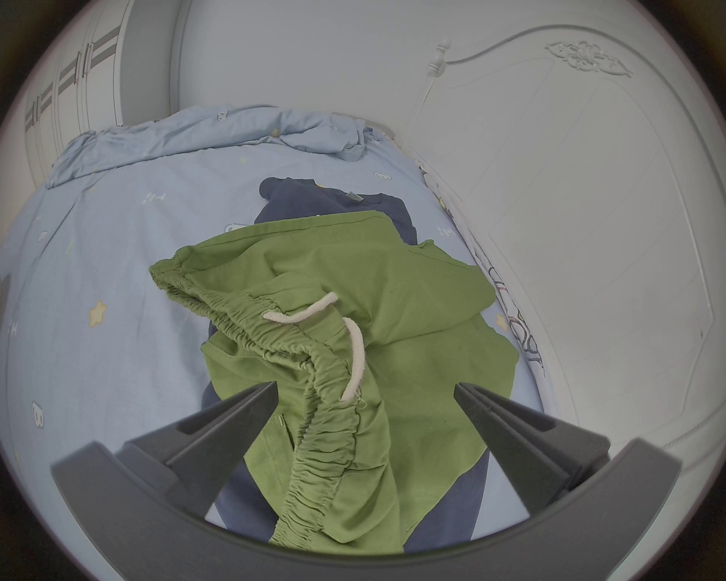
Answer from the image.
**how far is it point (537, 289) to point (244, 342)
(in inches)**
17.6

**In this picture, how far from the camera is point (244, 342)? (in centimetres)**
10.8

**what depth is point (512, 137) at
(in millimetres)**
309

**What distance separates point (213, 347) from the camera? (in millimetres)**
115

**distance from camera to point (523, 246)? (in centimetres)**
32.3

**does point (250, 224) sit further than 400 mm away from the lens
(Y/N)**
N

